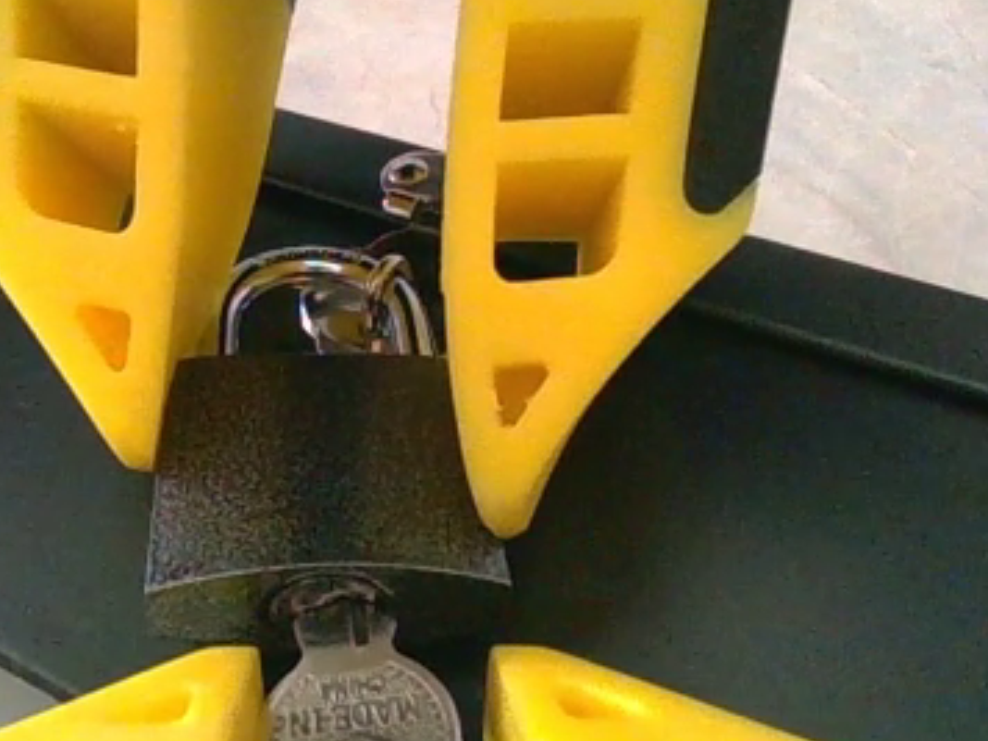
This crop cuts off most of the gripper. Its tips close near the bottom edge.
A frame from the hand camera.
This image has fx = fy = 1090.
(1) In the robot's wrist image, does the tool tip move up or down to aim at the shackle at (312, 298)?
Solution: up
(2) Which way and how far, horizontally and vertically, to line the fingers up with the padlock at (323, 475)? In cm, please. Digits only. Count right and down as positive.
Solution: -0.5, -1.5
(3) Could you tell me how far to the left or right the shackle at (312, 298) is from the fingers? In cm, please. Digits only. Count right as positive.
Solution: -0.7
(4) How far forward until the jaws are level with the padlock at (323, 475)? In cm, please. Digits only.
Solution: 1.3
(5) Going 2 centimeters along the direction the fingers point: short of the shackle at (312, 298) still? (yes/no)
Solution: yes
